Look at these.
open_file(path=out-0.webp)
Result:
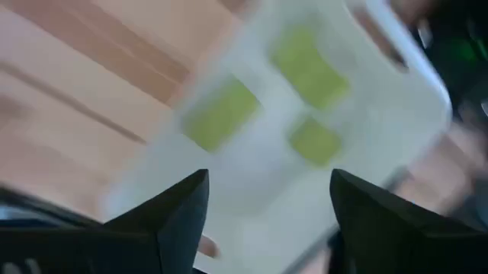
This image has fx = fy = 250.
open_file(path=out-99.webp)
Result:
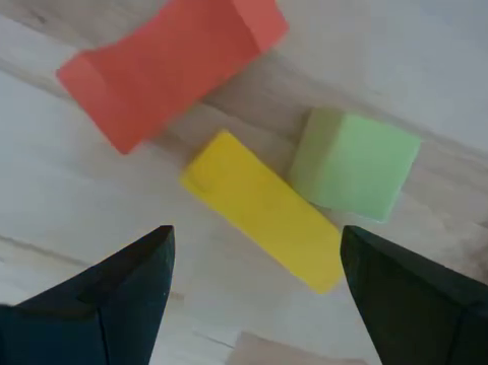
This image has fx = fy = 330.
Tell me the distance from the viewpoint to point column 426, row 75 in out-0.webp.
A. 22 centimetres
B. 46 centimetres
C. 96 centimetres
A. 22 centimetres
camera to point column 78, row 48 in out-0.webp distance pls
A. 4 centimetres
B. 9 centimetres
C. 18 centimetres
C. 18 centimetres
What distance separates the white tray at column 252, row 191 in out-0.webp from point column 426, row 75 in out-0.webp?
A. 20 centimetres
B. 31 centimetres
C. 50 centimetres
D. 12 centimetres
A. 20 centimetres
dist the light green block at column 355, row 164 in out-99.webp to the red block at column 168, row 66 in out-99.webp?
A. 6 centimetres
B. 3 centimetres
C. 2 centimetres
A. 6 centimetres
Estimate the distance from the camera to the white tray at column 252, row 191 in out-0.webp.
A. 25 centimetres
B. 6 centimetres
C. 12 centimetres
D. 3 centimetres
A. 25 centimetres
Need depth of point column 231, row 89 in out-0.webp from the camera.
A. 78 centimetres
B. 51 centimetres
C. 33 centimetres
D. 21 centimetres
D. 21 centimetres
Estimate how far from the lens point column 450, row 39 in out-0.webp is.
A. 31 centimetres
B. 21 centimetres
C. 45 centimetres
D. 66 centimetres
B. 21 centimetres
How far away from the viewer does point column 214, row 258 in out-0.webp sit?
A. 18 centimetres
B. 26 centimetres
B. 26 centimetres
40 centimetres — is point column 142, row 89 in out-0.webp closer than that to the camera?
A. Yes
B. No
A. Yes
